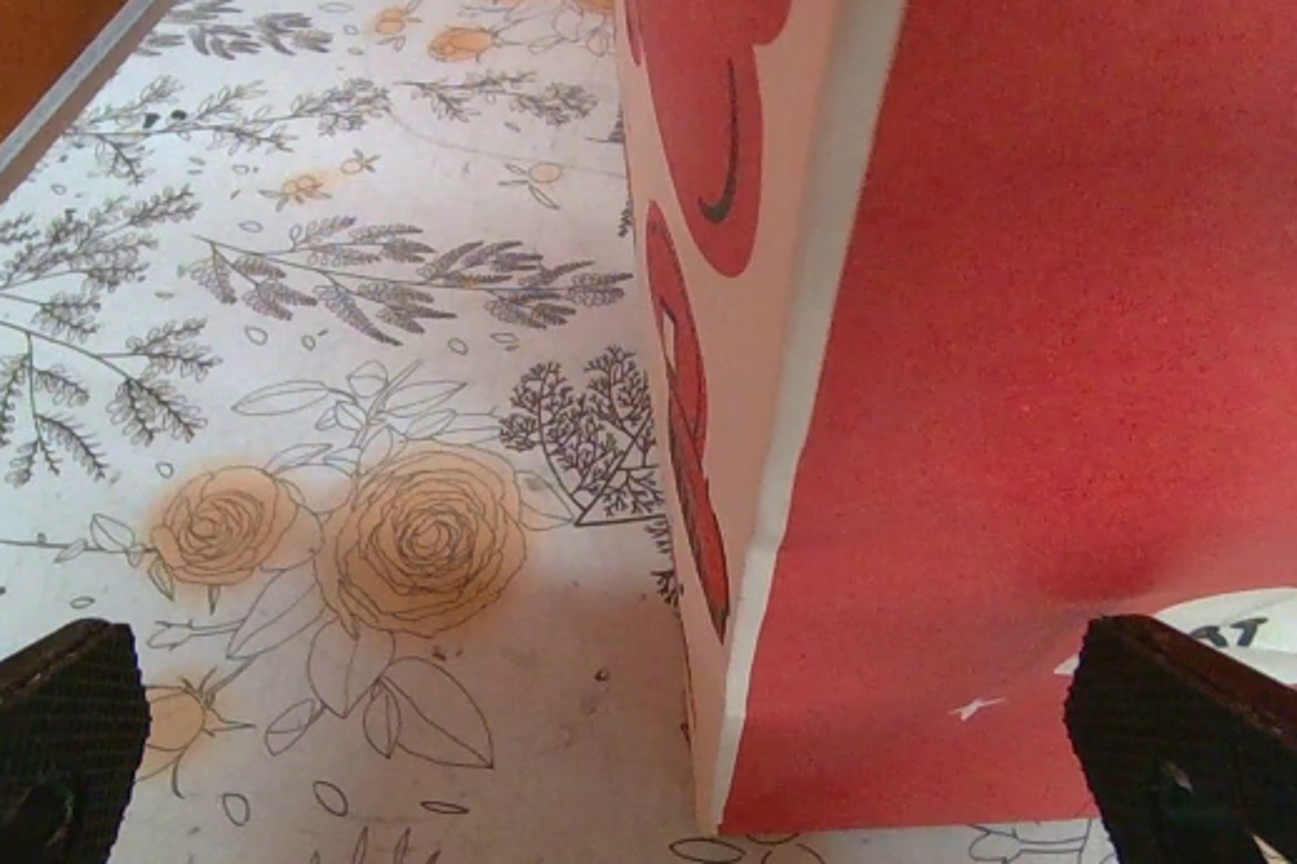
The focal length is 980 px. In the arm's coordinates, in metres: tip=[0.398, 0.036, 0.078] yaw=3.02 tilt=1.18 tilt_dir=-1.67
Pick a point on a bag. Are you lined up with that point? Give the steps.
Bag: pixel (1087, 286)
Spot straight below the gripper: (631, 852)
Gap right in the picture ≈ 0.034 m
Gap up in the picture ≈ 0.006 m
Picture right, in the arm's axes = (cos(yaw), sin(yaw)) = (cos(3.02), sin(3.02)) = (-0.993, 0.121)
Picture up, in the arm's axes = (-sin(yaw), cos(yaw)) = (-0.121, -0.993)
Move = gap right × picture right + gap up × picture up = 0.034 × (-0.993, 0.121) + 0.006 × (-0.121, -0.993) = (-0.034, -0.002) m
Goal = tip + move = (0.398, 0.036) + (-0.034, -0.002) = (0.364, 0.034) m
Distance to move = √((-0.034)² + (-0.002)²) = 0.034 m
Lined up (within 0.02 m)? 0.034 ≥ 0.02, so no
